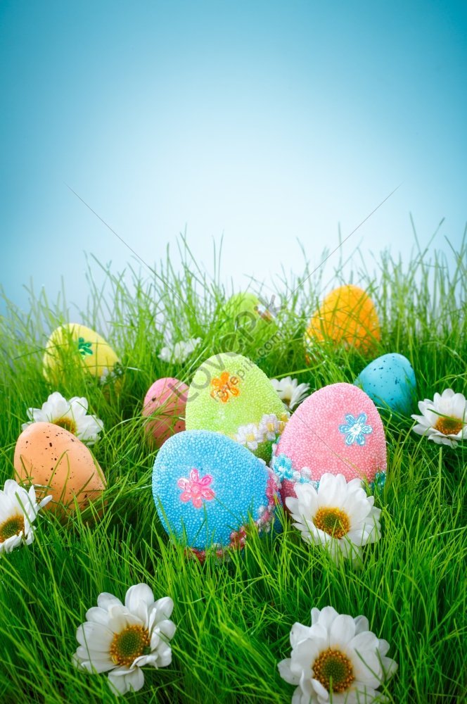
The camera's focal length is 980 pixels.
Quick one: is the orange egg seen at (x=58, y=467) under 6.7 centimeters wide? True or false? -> True.
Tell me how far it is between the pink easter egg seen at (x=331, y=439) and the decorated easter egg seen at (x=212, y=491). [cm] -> Straight line: 5.9 centimeters.
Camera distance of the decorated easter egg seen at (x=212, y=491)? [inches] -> Its depth is about 16.3 inches.
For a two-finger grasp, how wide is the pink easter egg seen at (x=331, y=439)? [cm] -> Around 4.1 centimeters, I'd say.
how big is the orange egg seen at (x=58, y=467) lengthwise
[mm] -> around 46 millimeters
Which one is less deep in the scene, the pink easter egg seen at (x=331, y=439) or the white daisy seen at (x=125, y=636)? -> The white daisy, it seems.
